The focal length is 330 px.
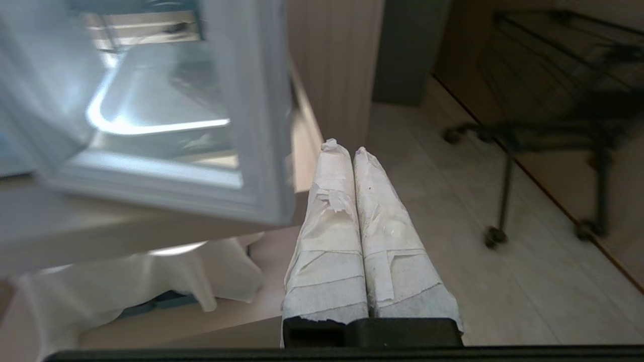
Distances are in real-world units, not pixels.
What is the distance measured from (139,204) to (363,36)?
0.843m

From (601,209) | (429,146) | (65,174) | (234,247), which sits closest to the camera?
(65,174)

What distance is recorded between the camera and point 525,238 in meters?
1.562

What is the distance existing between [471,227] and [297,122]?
4.199 feet

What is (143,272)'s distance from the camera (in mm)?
751

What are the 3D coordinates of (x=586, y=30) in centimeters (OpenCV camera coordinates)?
(109.2, -62.6, 134.1)

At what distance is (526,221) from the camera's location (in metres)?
1.627

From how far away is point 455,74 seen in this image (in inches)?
85.26

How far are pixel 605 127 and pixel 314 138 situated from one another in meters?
1.380

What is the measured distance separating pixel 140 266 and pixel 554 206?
1885 millimetres

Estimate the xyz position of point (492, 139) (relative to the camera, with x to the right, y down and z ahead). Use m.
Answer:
(1.012, -0.258, 1.949)

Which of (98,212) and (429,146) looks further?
(429,146)

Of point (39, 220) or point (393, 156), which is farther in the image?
point (393, 156)

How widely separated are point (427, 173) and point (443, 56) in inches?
37.68

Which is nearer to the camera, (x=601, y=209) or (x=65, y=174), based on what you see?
(x=65, y=174)

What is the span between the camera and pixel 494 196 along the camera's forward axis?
171.2cm

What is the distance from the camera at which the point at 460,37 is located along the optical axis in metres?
2.020

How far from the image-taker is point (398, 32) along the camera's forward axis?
6.135 feet

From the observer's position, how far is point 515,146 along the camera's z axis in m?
1.331

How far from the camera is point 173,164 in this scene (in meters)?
0.441

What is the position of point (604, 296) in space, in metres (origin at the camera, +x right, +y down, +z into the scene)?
(1.221, 0.499, 1.406)

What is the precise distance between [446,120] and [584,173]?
2.571ft

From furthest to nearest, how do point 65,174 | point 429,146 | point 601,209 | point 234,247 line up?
1. point 429,146
2. point 601,209
3. point 234,247
4. point 65,174
